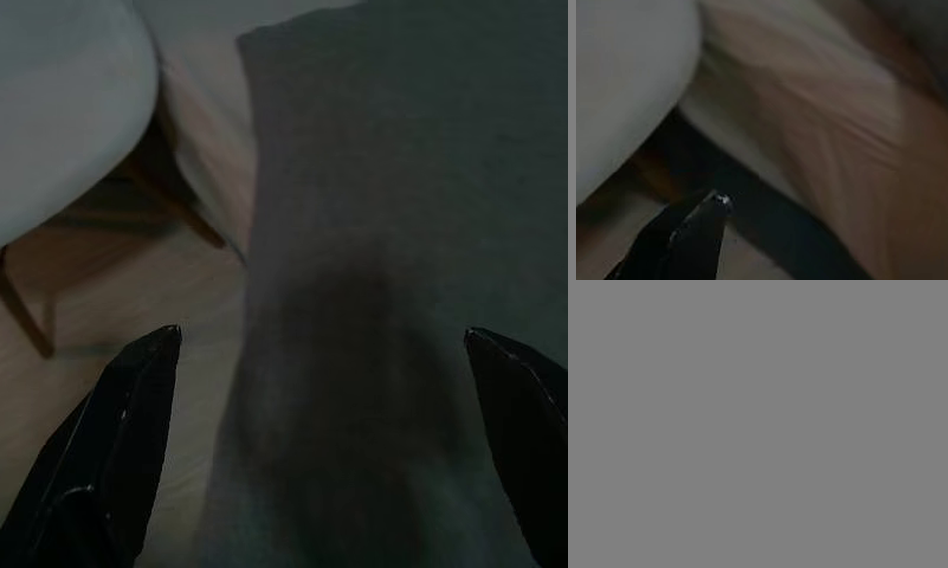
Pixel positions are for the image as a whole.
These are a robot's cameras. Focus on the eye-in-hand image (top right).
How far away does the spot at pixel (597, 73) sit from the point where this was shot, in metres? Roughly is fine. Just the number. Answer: 0.49
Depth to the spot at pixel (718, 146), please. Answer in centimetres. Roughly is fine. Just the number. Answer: 68
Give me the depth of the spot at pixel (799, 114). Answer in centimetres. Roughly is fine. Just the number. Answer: 52
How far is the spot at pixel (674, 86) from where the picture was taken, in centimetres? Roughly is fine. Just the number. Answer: 51
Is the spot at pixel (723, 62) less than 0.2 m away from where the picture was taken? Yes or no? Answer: no
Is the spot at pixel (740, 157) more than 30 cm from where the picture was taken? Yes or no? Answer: yes
